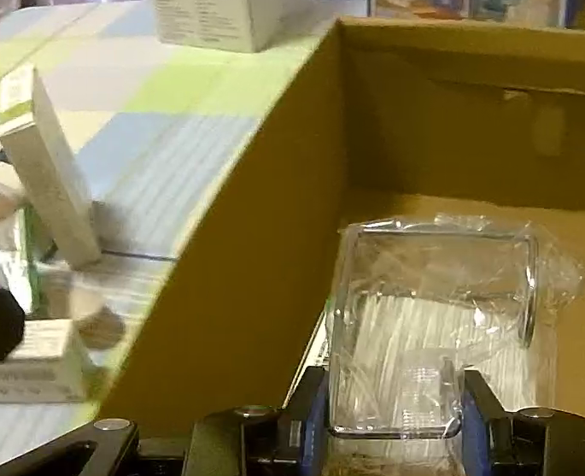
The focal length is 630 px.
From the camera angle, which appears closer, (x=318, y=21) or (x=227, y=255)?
(x=227, y=255)

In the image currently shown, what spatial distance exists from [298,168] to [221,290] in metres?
0.103

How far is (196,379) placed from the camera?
22.1cm

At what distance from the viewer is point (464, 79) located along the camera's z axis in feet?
1.183

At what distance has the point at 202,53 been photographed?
64.7 cm

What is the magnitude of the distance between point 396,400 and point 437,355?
0.040 feet

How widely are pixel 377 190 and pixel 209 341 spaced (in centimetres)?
22.4

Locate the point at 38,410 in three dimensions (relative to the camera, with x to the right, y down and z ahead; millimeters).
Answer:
(-143, 94, 328)

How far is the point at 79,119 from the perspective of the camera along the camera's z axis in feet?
1.868

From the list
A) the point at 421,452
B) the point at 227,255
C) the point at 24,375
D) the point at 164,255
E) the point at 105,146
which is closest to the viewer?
the point at 421,452

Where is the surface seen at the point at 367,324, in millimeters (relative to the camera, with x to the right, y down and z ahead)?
(15, 17, 128)

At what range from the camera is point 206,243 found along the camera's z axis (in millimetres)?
232

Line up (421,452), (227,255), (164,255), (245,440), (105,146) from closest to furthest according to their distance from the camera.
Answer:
(245,440) → (421,452) → (227,255) → (164,255) → (105,146)

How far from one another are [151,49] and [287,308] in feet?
1.496

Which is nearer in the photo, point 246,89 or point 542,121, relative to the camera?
point 542,121

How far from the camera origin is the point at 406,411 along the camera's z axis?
116mm

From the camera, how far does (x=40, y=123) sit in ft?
1.149

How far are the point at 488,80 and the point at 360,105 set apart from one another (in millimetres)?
81

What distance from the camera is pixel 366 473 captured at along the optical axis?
0.370 ft

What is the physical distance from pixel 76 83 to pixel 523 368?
23.94 inches

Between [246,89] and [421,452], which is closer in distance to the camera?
[421,452]

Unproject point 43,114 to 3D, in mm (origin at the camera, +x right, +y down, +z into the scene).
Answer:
(-152, -73, 362)

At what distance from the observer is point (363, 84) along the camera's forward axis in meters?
0.382
